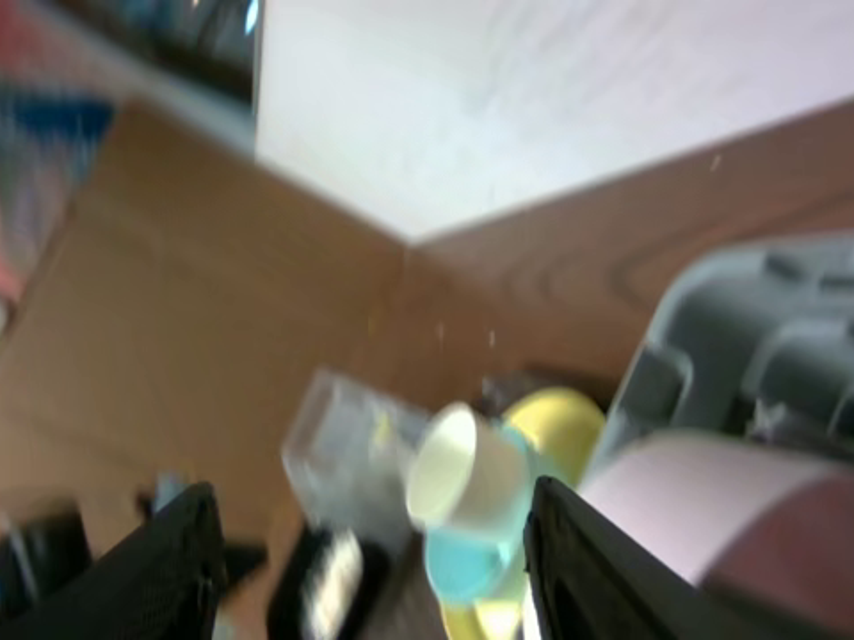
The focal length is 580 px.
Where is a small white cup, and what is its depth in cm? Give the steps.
Pixel: (468, 473)
Endpoints: (459, 536), (479, 417)
Apparent size = √((479 - 459)² + (536 - 417)²) = 121 px
Physical size ≈ 6.9 cm
Depth = focal length · physical size / apparent size = 580 · 6.9 / 121 = 33.1 cm
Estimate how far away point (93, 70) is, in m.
1.08
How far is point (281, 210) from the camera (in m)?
1.12
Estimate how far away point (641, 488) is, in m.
0.17
